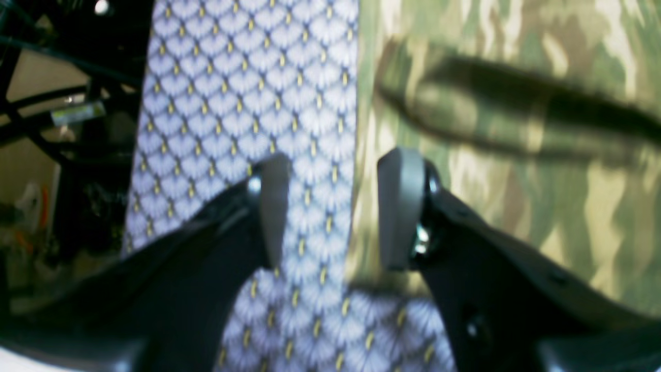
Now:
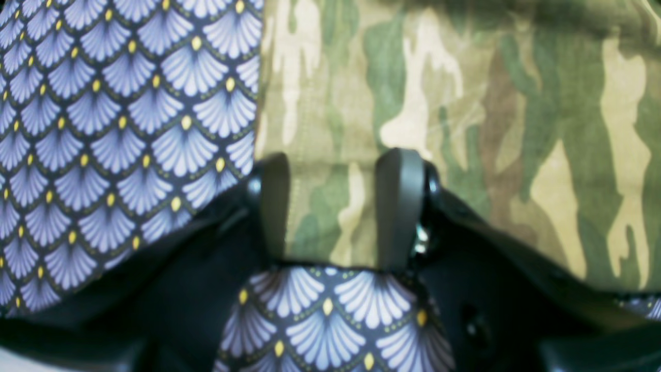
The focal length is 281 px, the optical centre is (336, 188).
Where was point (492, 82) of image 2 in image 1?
[515, 198]
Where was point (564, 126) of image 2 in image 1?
[563, 231]
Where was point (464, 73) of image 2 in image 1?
[496, 191]
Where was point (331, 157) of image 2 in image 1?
hidden
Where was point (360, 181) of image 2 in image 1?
hidden
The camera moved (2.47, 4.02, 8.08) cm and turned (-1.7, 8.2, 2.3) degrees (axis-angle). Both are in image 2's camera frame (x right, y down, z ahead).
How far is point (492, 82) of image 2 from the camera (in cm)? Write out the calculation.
In image 1: (515, 198)
Lens distortion: small
Without the rotation = (515, 198) rotated by (1.7, -8.2, -2.3) degrees = (463, 183)
Parallax in y = 183 − 82 = 101 px
Pixels from centre = 183 − 188 = -5 px
Depth = (focal length × move down − pixels from centre × move ahead) / parallax = (281 × 4.02 − (-5) × 8.08) / 101 = (1129.62 − (-40.4)) / 101 = 1170.02 / 101 = 11.6 cm
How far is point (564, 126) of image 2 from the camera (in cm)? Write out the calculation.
In image 1: (563, 231)
Lens distortion: small
Without the rotation = (563, 231) rotated by (1.7, -8.2, -2.3) degrees = (504, 211)
Parallax in y = 211 − 126 = 85 px
Pixels from centre = 211 − 188 = 23 px
Depth = (focal length × move down − pixels from centre × move ahead) / parallax = (281 × 4.02 − 23 × 8.08) / 85 = (1129.62 − 185.84) / 85 = 943.78 / 85 = 11.1 cm
